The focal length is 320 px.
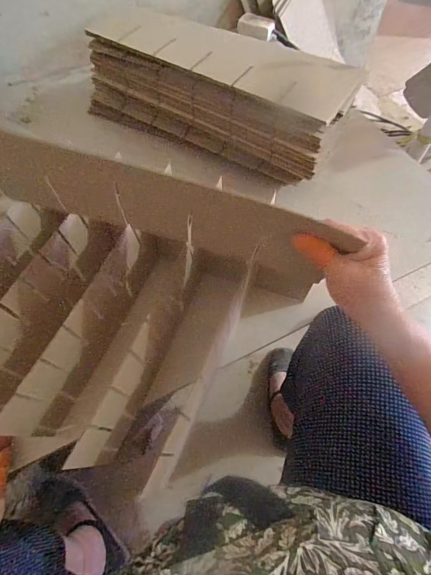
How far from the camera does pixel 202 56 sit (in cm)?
50.8

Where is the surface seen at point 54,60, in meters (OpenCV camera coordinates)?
(-0.352, -0.495, 0.693)

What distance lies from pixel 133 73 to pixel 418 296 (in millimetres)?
889

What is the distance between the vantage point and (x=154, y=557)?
0.274 m

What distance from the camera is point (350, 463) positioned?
0.394 meters

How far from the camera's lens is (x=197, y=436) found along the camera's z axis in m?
0.771

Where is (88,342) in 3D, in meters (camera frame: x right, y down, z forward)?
(-0.153, 0.066, 0.382)

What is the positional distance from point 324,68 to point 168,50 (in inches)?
9.94

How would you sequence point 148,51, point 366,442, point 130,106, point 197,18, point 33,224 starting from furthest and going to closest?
point 197,18
point 130,106
point 148,51
point 33,224
point 366,442

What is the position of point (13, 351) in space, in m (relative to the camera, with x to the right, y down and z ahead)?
(-0.241, 0.076, 0.379)

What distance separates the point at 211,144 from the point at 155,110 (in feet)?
0.418

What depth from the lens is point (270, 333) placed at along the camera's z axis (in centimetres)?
45.3

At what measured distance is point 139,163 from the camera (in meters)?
0.672

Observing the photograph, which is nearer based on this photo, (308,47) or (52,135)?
(52,135)

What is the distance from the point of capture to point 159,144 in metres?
0.630

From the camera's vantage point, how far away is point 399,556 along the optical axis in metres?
0.201

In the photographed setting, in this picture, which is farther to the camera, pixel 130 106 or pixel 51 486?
pixel 51 486

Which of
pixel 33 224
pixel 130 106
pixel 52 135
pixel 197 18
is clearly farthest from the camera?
pixel 197 18

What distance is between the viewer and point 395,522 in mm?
231

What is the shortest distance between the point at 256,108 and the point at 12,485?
0.855 metres

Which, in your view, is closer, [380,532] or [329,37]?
[380,532]

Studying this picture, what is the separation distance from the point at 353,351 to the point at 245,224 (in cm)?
22.7

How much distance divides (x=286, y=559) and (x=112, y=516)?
25.04 inches
